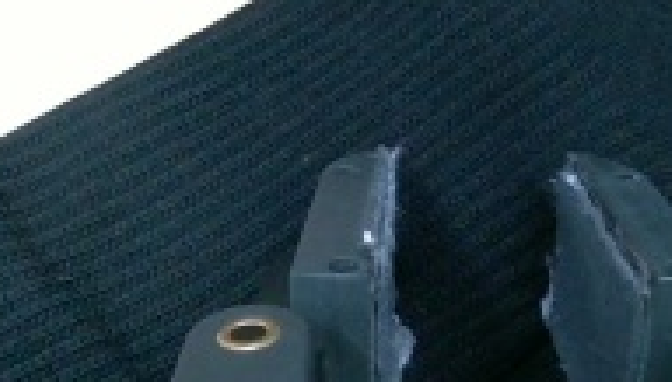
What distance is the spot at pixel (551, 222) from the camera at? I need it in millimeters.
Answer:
108 millimeters.
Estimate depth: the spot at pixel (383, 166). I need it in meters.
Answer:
0.100 meters.
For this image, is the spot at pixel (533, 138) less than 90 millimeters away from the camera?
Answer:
No.
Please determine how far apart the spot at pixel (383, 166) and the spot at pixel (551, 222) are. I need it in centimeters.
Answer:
2.7 centimeters.
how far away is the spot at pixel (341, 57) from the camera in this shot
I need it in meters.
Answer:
0.125 meters.
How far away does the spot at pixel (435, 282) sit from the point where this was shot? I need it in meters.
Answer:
0.104 meters.
